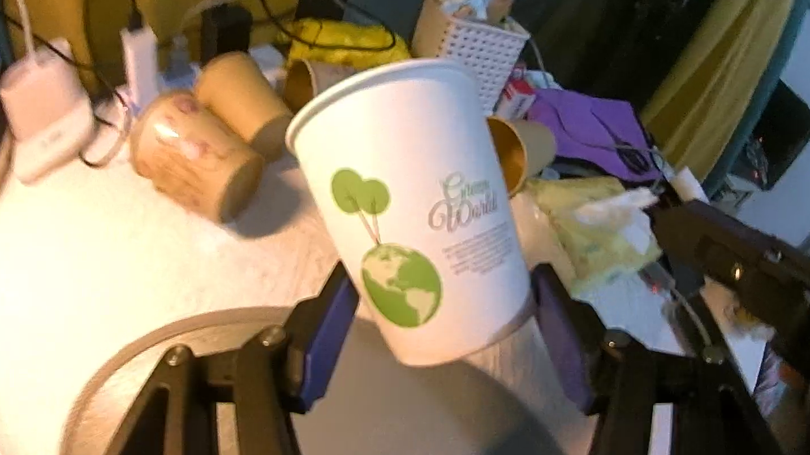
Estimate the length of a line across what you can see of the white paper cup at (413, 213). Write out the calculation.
Physical size: about 5.6 cm
Edge pixels: (337, 250), (500, 172)
Size in the image = sqrt((500 - 337)^2 + (250 - 172)^2) = 181 px
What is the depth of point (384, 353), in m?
0.184
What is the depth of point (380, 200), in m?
0.092
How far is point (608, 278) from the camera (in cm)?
24.7
